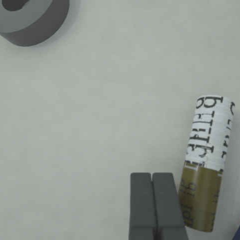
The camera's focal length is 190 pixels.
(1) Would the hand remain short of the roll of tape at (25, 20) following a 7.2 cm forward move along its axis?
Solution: yes
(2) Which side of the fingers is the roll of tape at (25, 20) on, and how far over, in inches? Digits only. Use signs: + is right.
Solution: -3.7
